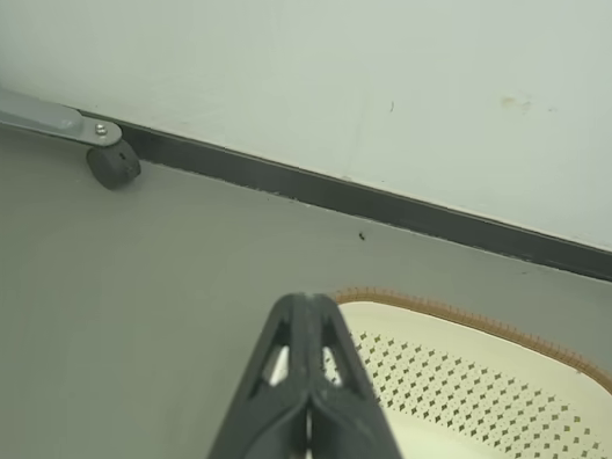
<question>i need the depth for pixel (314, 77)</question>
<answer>651 mm</answer>
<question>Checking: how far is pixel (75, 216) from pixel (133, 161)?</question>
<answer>98 mm</answer>
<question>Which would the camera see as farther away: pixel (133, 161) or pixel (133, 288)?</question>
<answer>Pixel (133, 161)</answer>
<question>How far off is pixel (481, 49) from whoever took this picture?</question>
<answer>601 mm</answer>
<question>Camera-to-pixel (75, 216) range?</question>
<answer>670 mm</answer>
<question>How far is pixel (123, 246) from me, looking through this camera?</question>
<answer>650 mm</answer>
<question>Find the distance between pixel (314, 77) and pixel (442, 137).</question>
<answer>163 mm</answer>
